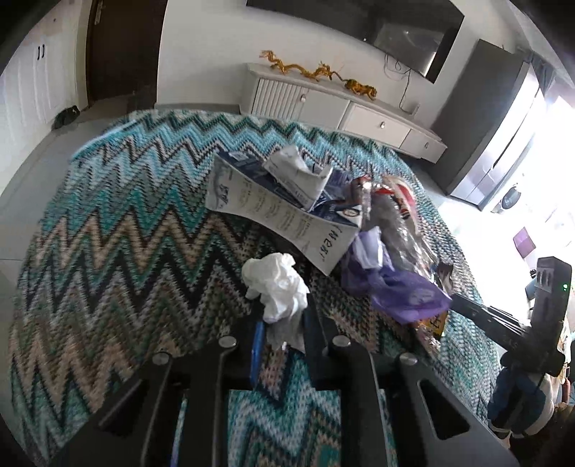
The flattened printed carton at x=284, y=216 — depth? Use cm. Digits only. 16.0
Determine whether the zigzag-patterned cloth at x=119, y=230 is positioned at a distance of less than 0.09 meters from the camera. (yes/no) no
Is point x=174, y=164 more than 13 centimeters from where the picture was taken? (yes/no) yes
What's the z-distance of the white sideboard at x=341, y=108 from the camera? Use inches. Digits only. 46.0
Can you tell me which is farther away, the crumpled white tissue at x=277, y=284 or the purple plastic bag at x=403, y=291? purple plastic bag
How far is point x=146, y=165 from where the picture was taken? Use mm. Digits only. 212
